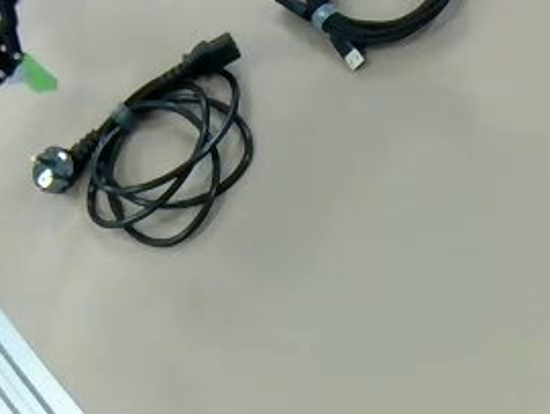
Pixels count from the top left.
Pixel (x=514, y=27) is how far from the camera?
539 mm
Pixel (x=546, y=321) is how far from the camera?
458 mm
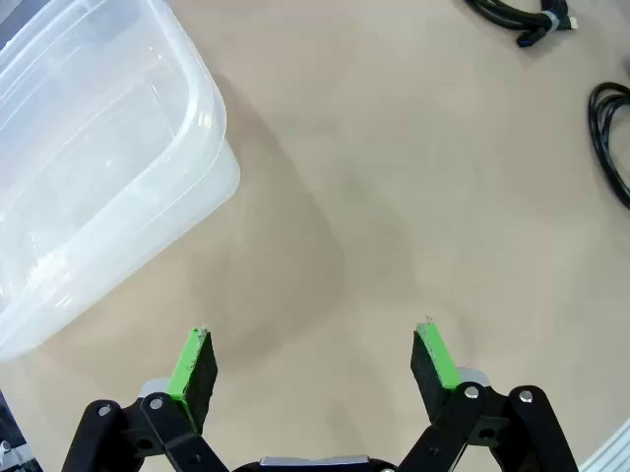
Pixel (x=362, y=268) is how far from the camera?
242 mm
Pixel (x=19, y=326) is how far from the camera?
164 mm
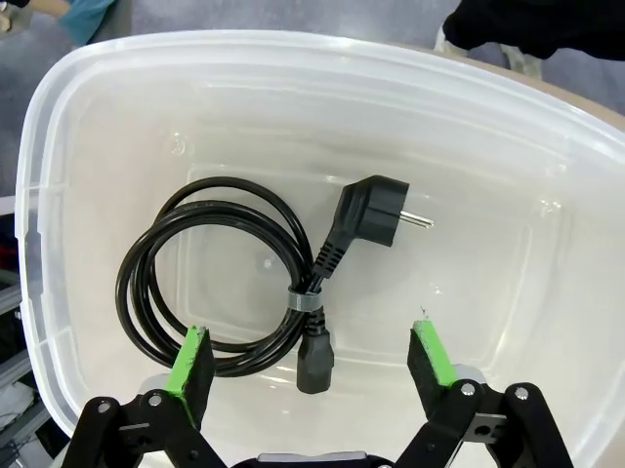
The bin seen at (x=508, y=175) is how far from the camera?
195 mm
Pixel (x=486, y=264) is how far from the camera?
225 mm
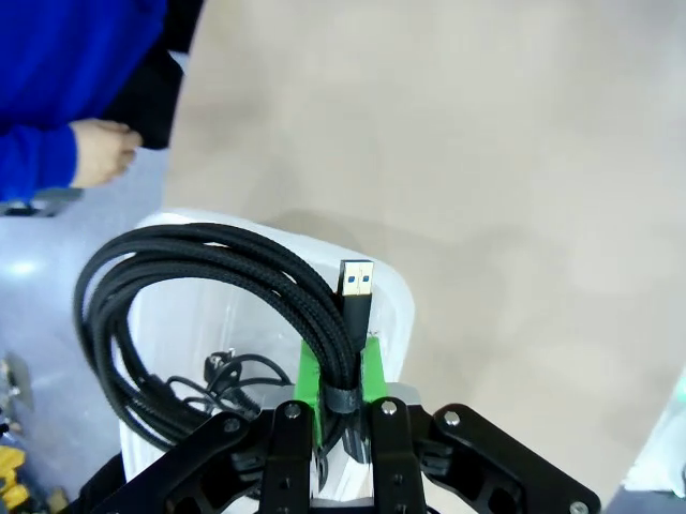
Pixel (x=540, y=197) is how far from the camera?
306 mm
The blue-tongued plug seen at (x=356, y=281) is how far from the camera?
129 mm
